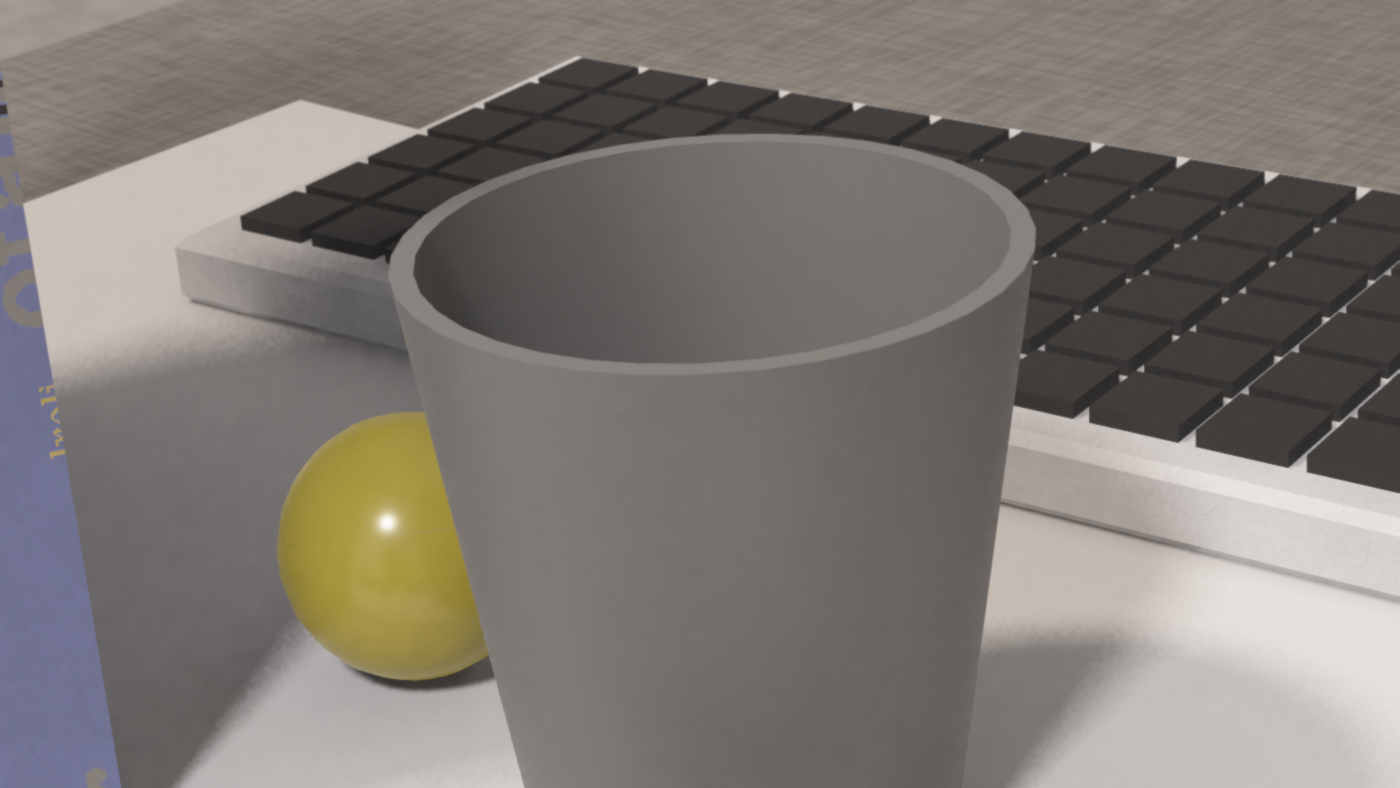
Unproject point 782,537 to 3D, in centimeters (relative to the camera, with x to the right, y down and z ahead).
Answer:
(0.9, 1.6, 33.0)

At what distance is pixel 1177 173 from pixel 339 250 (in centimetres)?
16.3

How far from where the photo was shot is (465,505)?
0.35 m

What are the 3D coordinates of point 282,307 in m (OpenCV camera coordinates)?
(-0.081, -0.017, 0.560)

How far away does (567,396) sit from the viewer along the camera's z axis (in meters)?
0.32

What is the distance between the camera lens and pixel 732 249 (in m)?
0.39

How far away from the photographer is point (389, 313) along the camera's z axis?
54.3 cm

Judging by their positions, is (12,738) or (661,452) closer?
(661,452)

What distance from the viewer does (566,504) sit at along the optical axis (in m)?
0.33

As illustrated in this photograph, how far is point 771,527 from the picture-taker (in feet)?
1.08

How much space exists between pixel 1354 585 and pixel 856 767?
4.72 inches

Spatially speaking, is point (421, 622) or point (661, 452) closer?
point (661, 452)

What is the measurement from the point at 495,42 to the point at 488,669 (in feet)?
1.05

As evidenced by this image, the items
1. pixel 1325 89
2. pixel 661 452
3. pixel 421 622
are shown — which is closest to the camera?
pixel 661 452

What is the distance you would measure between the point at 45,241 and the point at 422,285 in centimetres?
27.9

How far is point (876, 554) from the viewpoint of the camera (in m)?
0.34

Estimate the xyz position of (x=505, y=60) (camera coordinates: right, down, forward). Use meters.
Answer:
(-0.048, -0.082, 0.712)

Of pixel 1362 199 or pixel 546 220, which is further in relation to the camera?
pixel 1362 199

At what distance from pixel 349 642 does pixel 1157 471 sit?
5.12 inches

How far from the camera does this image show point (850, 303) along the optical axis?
388 millimetres

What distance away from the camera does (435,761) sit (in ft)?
1.35

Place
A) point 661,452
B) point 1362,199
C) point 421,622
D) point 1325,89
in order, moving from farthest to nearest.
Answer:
point 1325,89 > point 1362,199 > point 421,622 > point 661,452

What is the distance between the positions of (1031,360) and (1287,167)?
0.490ft
